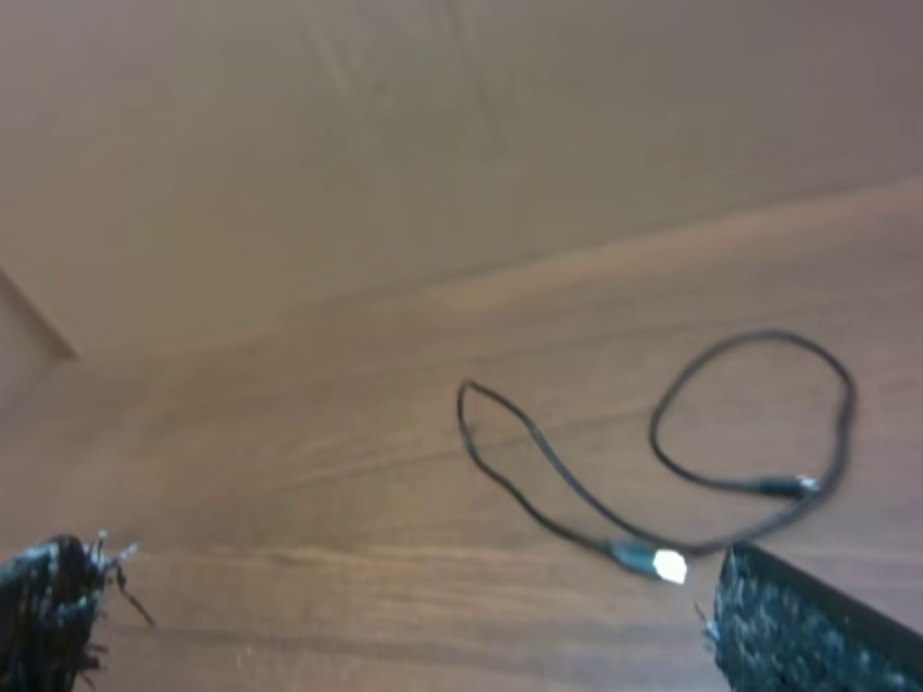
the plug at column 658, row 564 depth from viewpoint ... 38 centimeters.
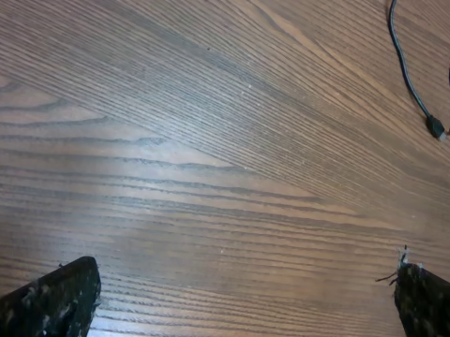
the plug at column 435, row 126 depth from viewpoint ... 42 centimeters.
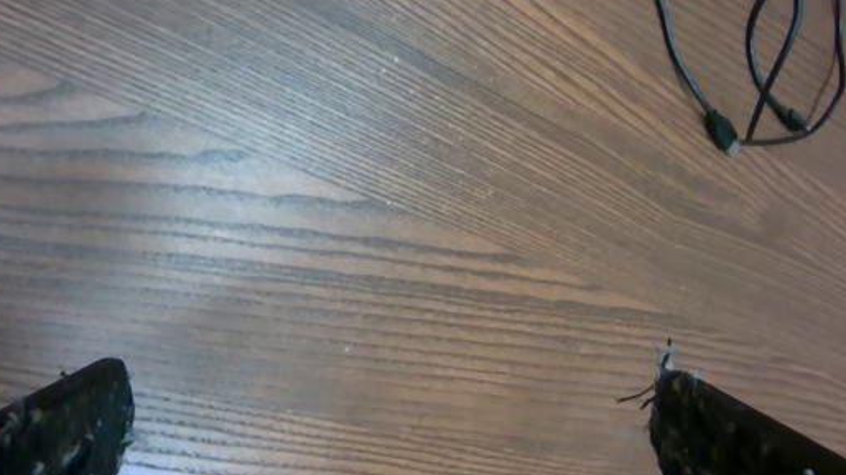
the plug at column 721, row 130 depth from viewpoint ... 42 centimeters.
